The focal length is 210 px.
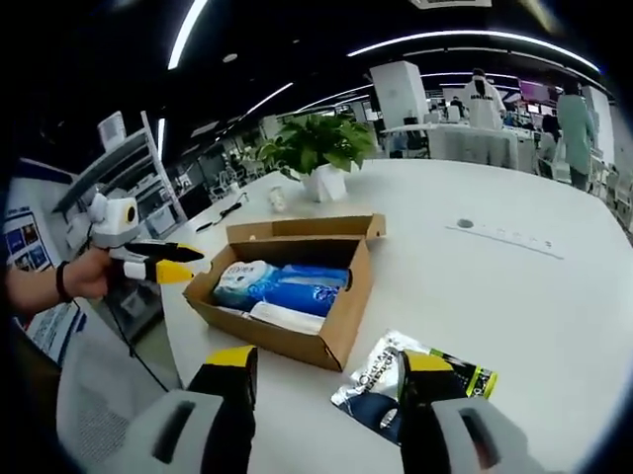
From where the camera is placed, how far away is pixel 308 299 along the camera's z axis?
0.256 metres

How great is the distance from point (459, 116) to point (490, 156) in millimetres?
4539

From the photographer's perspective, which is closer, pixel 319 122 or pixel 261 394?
pixel 261 394

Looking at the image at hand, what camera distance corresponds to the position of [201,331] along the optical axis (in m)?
0.341

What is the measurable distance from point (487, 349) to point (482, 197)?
46.6 cm

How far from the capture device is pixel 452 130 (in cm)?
78.5

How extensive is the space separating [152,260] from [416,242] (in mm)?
438

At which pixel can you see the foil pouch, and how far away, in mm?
[380,373], 207 mm

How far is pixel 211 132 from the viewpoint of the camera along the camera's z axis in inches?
187.71

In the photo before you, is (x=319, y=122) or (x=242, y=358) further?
(x=319, y=122)

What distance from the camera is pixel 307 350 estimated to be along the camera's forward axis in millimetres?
211

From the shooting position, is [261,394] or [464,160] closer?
[261,394]

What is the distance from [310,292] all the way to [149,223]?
2.243 meters

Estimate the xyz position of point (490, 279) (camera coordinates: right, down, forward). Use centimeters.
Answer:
(25.7, 3.9, 25.2)

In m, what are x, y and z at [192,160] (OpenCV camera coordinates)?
(-3.995, -2.827, 4.802)

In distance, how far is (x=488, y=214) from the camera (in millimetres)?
384

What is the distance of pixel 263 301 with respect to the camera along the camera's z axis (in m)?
0.297

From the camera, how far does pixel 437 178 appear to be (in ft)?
2.087
